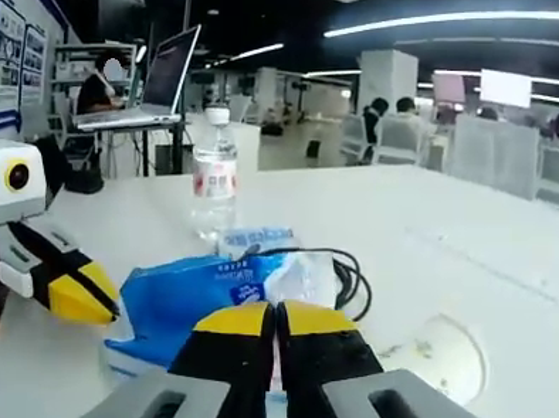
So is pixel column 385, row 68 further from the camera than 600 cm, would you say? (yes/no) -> no
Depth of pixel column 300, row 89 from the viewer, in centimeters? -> 500.1 cm
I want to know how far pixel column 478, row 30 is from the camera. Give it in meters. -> 3.364 m
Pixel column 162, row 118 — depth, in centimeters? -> 66.1 cm
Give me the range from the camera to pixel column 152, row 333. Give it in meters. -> 0.165 m
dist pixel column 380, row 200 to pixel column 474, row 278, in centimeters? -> 33.5 cm
